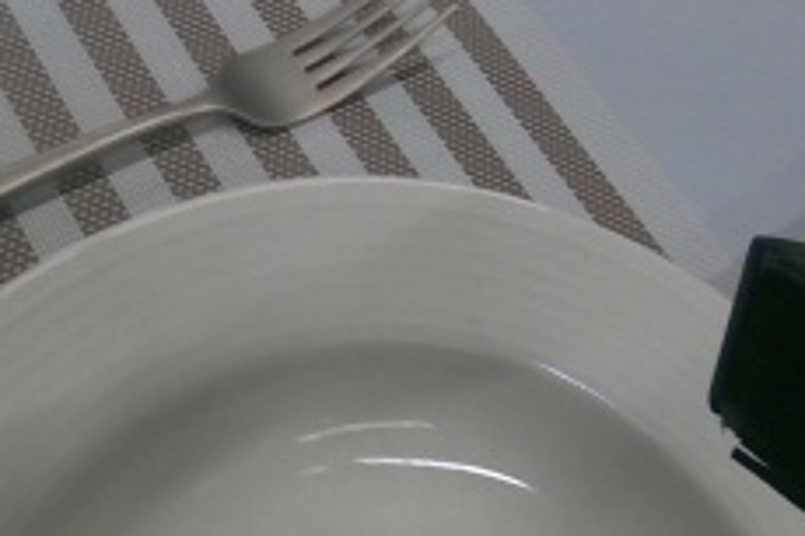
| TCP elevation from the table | 2.3 in. |
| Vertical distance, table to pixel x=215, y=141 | 0.0 in. |
